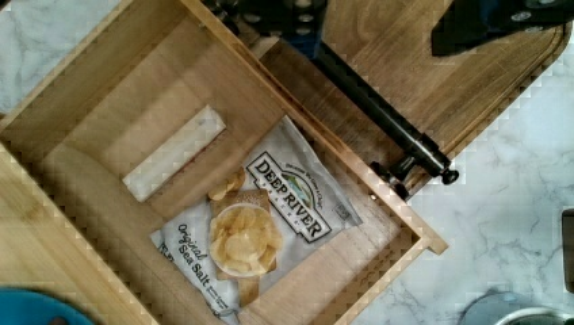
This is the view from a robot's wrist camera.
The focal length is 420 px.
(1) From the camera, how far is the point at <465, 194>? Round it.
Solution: 45 centimeters
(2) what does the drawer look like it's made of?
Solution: light-coloured wood
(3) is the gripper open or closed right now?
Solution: the gripper looks open, with a wide gap between its two dark parts.
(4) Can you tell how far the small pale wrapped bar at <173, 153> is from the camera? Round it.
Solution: 42 centimeters
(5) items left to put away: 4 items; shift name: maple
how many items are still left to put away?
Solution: there are 4 items left to put away.
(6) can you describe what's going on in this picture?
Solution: an open wooden drawer holds a bag of deep river original sea salt chips and a small pale wrapped bar. a black bar handle runs along the outside of the drawer front, with dark gripper parts reaching in from the top. around it there's a brown wooden board, a white marbled surface and part of a blue round item in the bottom left corner.
